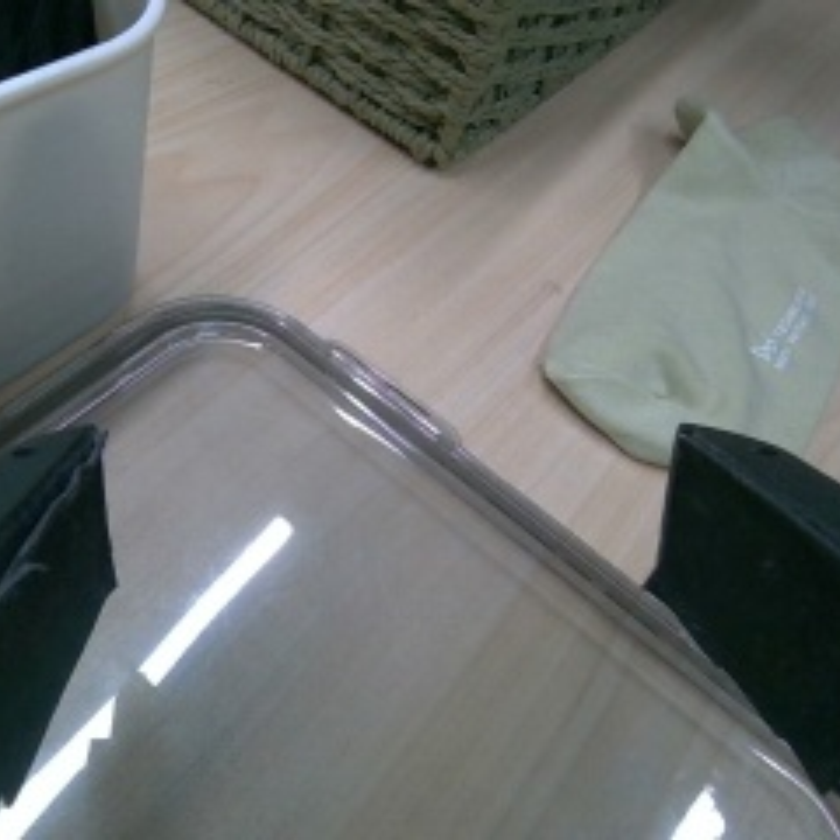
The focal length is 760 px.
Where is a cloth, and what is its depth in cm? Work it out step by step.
Location: (705, 323)
Opposite edges: (621, 233), (839, 367)
Size in pixels = √((839 - 621)² + (367 - 233)²) = 256 px
Actual size ≈ 7.6 cm
Depth = focal length × actual size / size in pixels = 760 × 7.6 / 256 = 22.6 cm
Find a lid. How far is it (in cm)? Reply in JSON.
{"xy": [376, 670], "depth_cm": 15.3}
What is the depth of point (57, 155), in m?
0.130
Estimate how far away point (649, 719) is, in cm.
15.6
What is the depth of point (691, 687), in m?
0.160
